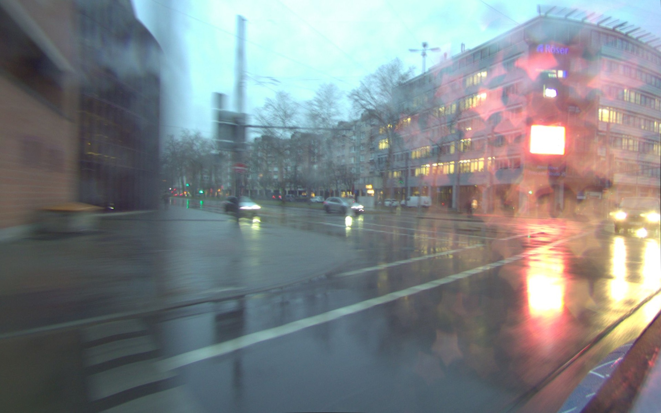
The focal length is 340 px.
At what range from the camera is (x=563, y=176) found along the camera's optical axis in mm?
43641

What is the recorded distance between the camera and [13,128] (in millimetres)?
9916

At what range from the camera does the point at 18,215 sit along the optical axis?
1037 cm

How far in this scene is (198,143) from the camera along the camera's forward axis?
249 feet

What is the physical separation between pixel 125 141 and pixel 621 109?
58.6 metres

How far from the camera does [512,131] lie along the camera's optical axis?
4649cm

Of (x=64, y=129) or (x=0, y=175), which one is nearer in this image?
(x=0, y=175)

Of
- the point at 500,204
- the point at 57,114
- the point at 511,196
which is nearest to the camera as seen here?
the point at 57,114

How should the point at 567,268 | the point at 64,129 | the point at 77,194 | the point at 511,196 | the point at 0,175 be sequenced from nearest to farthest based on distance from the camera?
the point at 567,268, the point at 0,175, the point at 64,129, the point at 77,194, the point at 511,196

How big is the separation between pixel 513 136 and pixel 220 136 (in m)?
45.4

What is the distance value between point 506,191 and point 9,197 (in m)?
53.6

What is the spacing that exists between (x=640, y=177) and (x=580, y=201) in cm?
978

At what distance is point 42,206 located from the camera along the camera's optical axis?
12.2m

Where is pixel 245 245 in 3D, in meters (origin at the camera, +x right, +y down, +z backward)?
(-2.49, 1.27, -10.56)

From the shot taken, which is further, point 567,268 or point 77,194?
point 77,194

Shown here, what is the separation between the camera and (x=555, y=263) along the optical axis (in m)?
8.53

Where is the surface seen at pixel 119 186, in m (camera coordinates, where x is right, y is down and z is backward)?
(-11.89, -0.92, -19.70)

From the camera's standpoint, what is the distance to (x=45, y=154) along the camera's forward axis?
1240 centimetres

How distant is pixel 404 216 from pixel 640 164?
148 ft

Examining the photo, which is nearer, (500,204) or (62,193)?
(62,193)

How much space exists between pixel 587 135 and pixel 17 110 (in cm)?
5812

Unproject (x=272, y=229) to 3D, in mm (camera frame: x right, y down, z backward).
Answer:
(-2403, 1181, -15452)

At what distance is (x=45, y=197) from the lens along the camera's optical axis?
12.4 m
